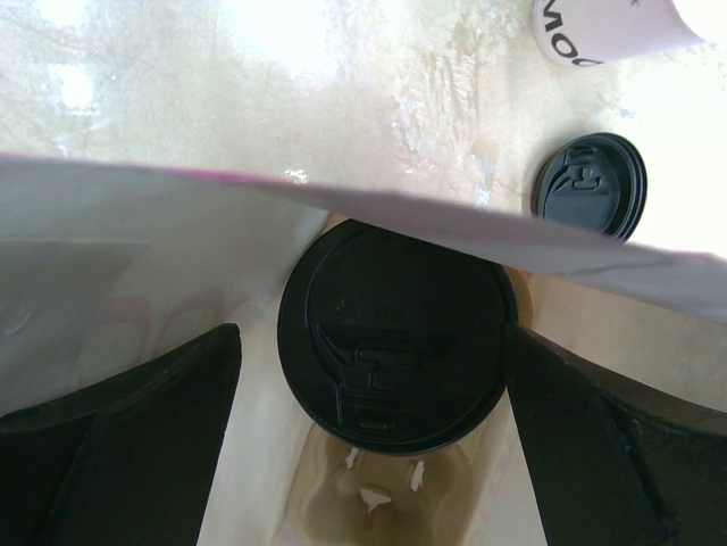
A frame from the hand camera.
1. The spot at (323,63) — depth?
~26.1 centimetres
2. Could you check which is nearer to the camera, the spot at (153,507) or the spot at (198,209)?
the spot at (153,507)
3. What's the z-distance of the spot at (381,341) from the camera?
~14.7 centimetres
